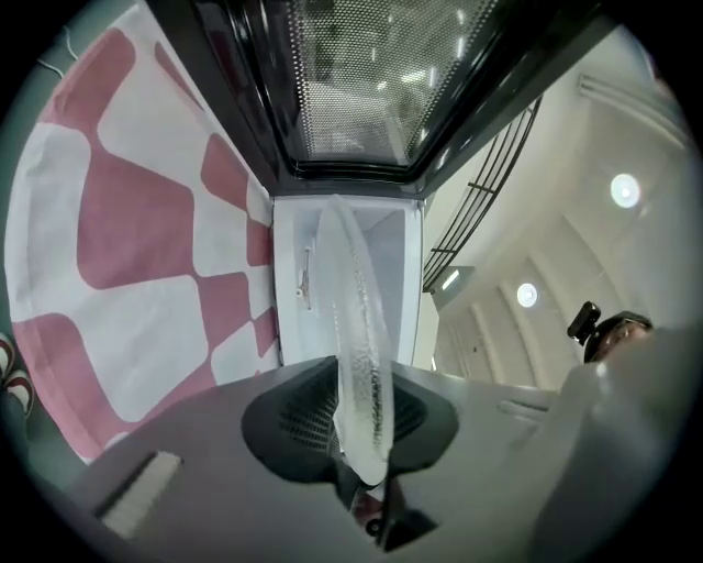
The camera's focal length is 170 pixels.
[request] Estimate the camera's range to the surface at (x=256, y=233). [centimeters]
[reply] Maybe 19.3 centimeters.
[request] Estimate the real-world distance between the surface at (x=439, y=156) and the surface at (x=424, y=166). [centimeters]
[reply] roughly 2.4 centimeters
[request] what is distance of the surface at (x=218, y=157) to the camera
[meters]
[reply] I'd say 0.100 meters.
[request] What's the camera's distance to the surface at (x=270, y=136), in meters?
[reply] Maybe 0.114 meters.
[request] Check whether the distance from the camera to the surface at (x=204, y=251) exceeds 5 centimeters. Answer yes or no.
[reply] Yes.
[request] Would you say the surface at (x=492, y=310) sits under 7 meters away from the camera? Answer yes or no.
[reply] Yes.
